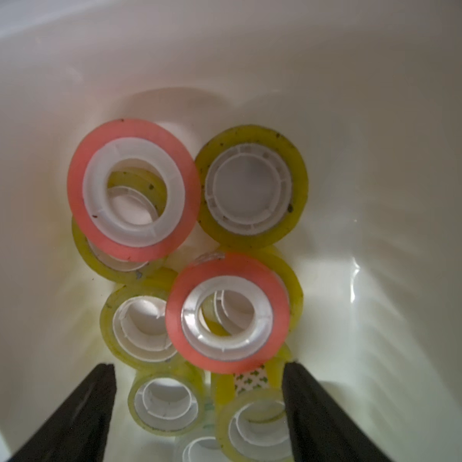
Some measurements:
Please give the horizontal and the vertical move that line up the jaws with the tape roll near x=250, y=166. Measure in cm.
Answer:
right 2.3 centimeters; up 6.1 centimeters
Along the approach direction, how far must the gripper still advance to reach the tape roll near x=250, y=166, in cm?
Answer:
4.8 centimeters
